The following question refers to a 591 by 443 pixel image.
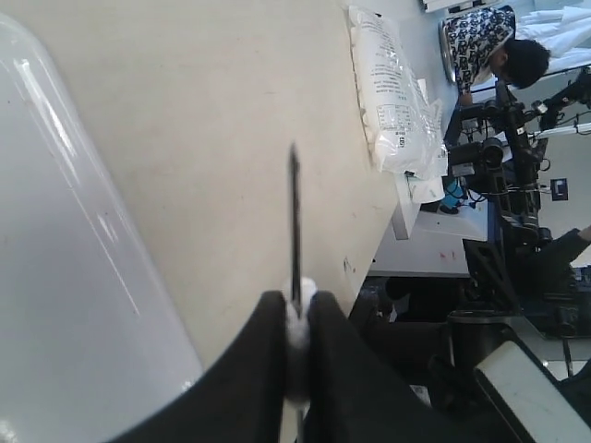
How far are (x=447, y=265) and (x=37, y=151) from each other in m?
1.611

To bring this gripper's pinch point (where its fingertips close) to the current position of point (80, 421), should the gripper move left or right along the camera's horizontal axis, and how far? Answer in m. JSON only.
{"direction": "left", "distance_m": 0.109}

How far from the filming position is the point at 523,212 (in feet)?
4.573

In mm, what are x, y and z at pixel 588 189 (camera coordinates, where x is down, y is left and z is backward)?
(-81, -2257, -3521)

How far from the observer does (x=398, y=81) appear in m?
0.738

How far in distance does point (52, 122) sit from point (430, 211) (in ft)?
5.224

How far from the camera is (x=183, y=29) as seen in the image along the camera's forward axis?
360 millimetres

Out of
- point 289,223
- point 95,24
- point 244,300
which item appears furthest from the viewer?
point 289,223

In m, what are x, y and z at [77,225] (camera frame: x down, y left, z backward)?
(0.014, 0.115, -0.244)

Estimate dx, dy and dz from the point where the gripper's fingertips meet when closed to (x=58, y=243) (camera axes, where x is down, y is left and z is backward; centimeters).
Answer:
(-1.0, 12.2, -11.4)

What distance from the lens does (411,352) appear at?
0.511 metres

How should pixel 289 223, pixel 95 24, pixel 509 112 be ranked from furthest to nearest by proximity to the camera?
pixel 509 112, pixel 289 223, pixel 95 24

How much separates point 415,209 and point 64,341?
0.830 metres

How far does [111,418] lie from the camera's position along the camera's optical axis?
0.806 feet

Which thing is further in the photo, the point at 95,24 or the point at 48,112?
the point at 95,24

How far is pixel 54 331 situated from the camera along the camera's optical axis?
0.225m

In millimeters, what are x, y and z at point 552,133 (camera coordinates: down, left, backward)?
(-230, -887, -1576)

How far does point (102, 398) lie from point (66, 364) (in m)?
0.030

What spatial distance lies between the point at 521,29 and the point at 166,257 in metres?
3.798

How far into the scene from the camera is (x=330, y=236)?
1.806 ft

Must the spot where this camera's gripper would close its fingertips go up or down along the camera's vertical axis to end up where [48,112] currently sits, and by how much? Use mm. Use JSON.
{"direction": "up", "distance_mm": 78}

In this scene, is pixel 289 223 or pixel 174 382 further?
pixel 289 223

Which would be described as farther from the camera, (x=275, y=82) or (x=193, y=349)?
(x=275, y=82)

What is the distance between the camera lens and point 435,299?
203.7cm

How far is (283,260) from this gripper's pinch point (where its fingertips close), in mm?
322

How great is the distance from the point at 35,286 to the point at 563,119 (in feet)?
5.601

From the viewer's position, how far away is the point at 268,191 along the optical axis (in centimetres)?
43.6
